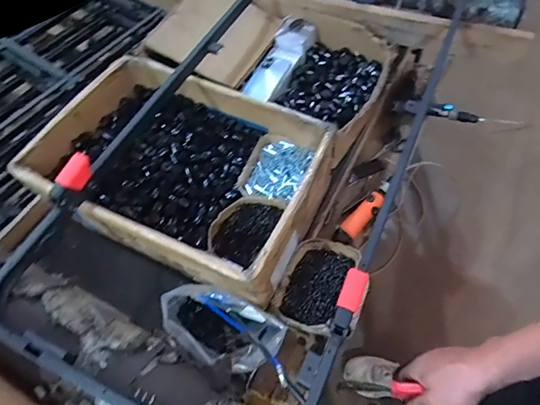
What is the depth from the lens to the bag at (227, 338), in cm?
69.8
